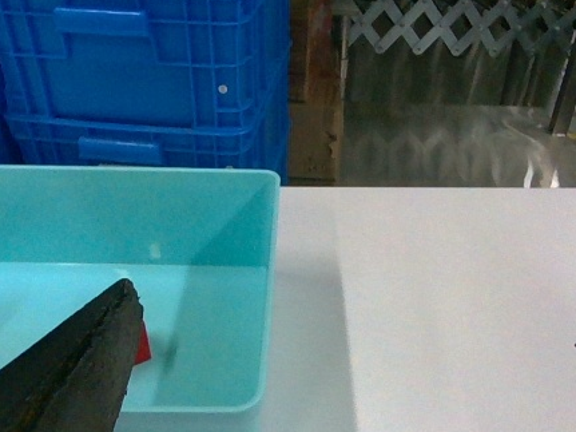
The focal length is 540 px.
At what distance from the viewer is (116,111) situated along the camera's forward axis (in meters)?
0.656

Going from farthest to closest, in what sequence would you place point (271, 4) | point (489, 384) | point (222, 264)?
point (271, 4) > point (222, 264) > point (489, 384)

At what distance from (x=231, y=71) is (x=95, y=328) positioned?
0.557 meters

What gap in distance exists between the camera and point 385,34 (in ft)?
4.788

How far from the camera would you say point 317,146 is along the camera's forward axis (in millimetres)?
1111

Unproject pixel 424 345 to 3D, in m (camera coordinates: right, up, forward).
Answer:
(0.111, -0.106, 0.441)

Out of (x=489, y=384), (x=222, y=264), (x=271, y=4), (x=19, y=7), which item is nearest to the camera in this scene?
(x=489, y=384)

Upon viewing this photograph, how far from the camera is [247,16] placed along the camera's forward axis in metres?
0.595

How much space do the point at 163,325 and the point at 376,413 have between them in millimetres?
180

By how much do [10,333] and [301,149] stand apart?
0.757m

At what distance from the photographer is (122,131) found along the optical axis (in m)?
0.662

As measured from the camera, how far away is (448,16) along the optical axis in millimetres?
1429

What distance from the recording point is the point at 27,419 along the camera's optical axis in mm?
71

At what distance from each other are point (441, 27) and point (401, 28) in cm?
11.1

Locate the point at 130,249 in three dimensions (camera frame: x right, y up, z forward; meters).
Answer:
(-0.143, -0.030, 0.494)

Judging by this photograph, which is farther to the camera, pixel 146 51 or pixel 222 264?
pixel 146 51

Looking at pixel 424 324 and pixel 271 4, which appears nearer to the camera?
pixel 424 324

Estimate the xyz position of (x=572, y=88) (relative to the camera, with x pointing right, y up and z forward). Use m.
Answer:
(0.705, 0.315, 1.291)

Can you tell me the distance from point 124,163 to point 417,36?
1054mm

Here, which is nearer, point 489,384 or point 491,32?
point 489,384

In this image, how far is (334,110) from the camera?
42.20 inches

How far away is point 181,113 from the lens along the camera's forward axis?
25.45 inches
